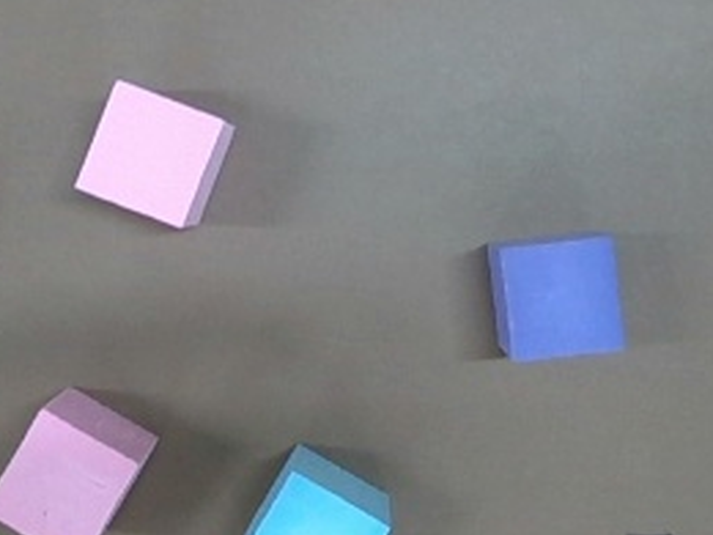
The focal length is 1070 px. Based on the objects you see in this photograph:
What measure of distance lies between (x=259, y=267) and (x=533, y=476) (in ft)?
0.649

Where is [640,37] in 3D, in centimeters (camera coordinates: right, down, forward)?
(16.4, -13.3, 60.0)

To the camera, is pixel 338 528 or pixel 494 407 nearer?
pixel 338 528

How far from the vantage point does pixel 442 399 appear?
61.7 centimetres

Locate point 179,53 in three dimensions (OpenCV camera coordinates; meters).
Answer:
(-0.101, -0.123, 0.601)

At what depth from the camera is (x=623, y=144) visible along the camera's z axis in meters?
0.605

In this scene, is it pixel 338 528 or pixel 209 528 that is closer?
pixel 338 528

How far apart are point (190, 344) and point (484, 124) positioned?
210mm

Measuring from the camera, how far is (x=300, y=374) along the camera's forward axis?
0.617 metres

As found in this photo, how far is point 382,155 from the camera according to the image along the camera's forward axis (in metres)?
0.606

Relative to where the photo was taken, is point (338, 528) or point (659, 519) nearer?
point (338, 528)

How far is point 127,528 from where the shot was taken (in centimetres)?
62.4

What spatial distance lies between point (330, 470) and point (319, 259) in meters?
0.118

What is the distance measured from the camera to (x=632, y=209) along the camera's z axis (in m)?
0.608

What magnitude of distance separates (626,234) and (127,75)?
30.0cm

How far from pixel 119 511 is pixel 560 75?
355mm

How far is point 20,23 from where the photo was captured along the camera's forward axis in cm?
60.0

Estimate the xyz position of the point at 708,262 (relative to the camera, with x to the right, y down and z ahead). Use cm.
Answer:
(20.4, -0.3, 61.0)

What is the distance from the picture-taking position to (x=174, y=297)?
0.613 metres

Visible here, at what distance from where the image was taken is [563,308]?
553mm

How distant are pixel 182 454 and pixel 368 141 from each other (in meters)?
0.208
